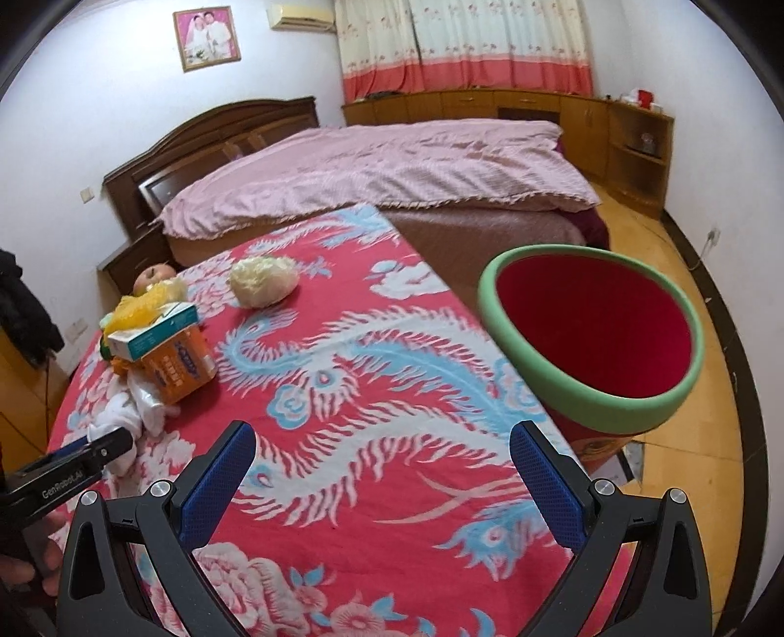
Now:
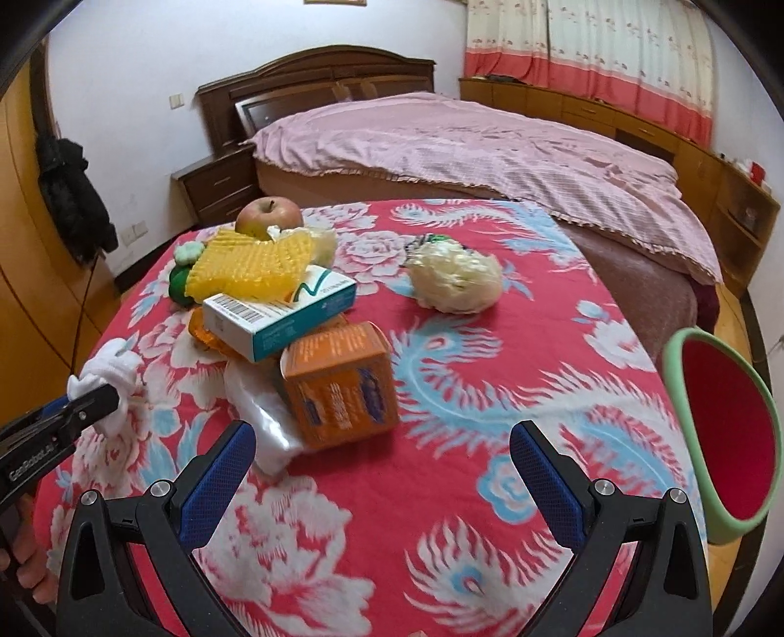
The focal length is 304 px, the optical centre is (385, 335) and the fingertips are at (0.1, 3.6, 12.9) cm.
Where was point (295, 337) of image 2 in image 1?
[156, 343]
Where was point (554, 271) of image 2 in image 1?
[359, 250]
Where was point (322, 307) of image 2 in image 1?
[170, 324]
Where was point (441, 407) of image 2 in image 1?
[248, 366]
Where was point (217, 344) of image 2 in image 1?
[121, 363]
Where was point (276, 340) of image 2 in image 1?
[143, 346]
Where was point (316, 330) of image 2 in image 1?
[171, 338]
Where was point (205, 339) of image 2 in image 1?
[115, 364]
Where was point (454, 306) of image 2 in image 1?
[262, 300]
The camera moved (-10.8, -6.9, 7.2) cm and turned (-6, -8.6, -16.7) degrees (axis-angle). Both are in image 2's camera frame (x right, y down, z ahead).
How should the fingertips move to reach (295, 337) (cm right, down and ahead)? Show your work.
In image 1: (156, 343)
Lens distortion: too large to triangulate
Depth ≈ 15.8 cm
Right of the camera = (x - centre x) * depth / focal length = (295 - 385) * 15.8 / 304 = -4.7 cm
Down from the camera = (y - centre y) * depth / focal length = (337 - 335) * 15.8 / 304 = 0.1 cm
Offset = (right, down, depth) - fingertips = (-4.7, 0.1, 15.8) - (0.1, 3.6, 12.9) = (-4.8, -3.5, 2.9) cm
Between the fingers? no
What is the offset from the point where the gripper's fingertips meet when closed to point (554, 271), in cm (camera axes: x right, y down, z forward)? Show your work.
In image 1: (359, 250)
Lens distortion: too large to triangulate
Depth ≈ 25.2 cm
Right of the camera ≈ 16.1 cm
Down from the camera ≈ -6.1 cm
Offset = (right, down, depth) - fingertips = (16.1, -6.1, 25.2) - (0.1, 3.6, 12.9) = (16.0, -9.7, 12.3) cm
Between the fingers? no
